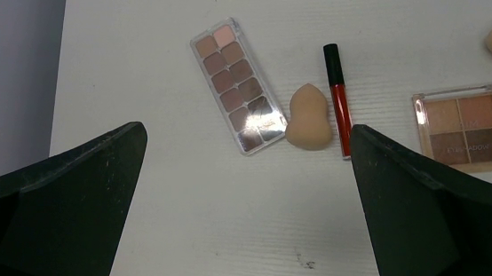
How wide does the peach sponge measure?
a: 1.6 cm
b: 3.3 cm
b
Would you say the peach sponge or the long eyeshadow palette at column 238, row 86 is farther from the camera?
a: the peach sponge
b: the long eyeshadow palette
b
In three-dimensional space, how far apart are the square palette at column 465, row 130 and the red lipstick at column 337, row 98?
a: 10.4 cm
b: 19.3 cm
a
The peach sponge — real length?
a: 4.0 cm
b: 5.7 cm
b
How much distance separates the camera from the red lipstick?
a: 30.3 cm
b: 5.7 cm
c: 17.4 cm
d: 9.9 cm
a
the depth at the square palette at column 465, row 130?
a: 27.6 cm
b: 83.9 cm
c: 48.1 cm
a
